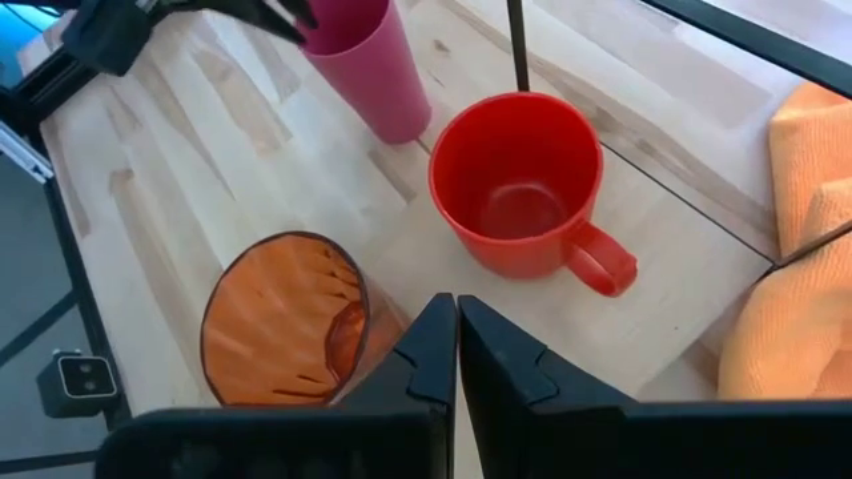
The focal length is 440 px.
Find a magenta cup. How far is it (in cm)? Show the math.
Location: (374, 79)
Edges: (329, 81), (410, 53)
Size in pixels = √((410 − 329)² + (81 − 53)²) = 86 px
True size ≈ 6.5 cm
Depth = focal length × true size / size in pixels = 440 × 6.5 / 86 = 33.3 cm
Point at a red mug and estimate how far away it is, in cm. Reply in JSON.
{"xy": [515, 165], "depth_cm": 28.4}
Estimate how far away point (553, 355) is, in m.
0.074
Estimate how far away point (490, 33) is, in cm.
42.1
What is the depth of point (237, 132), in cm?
47.7
